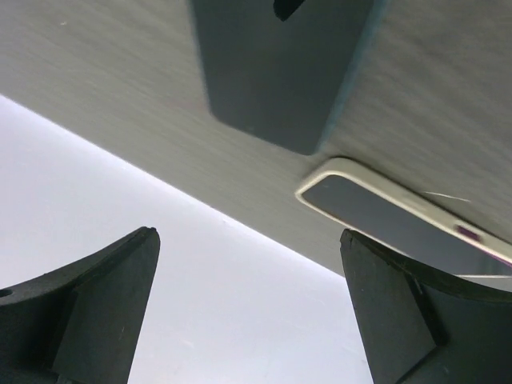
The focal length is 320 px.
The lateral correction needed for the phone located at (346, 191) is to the right.
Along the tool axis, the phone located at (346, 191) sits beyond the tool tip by 5.1 cm.
